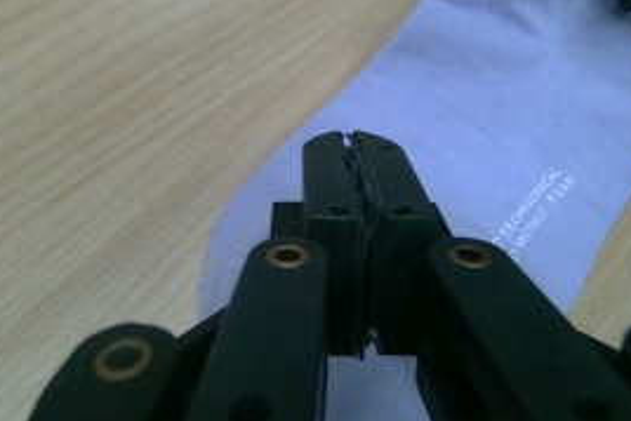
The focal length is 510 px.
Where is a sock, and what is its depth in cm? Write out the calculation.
Pixel: (537, 90)
Opposite edges: (364, 73), (590, 271)
Size in the image = √((590 − 364)² + (271 − 73)²) = 300 px
Actual size ≈ 8.6 cm
Depth = focal length × actual size / size in the image = 510 × 8.6 / 300 = 14.6 cm
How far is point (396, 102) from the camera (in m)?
0.16
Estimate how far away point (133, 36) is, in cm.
16.7
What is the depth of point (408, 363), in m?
0.10
